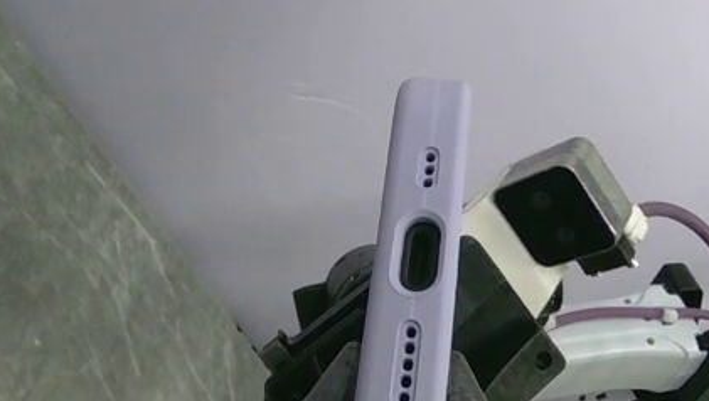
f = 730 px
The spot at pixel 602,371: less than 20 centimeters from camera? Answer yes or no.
no
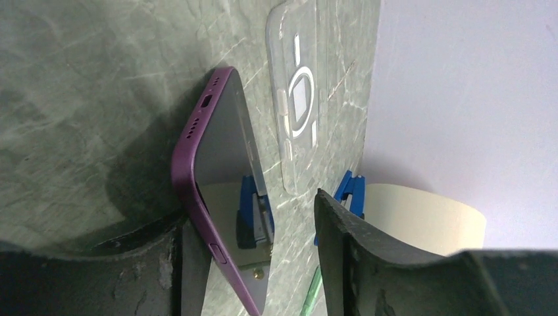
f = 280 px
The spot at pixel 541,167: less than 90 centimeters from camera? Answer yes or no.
yes
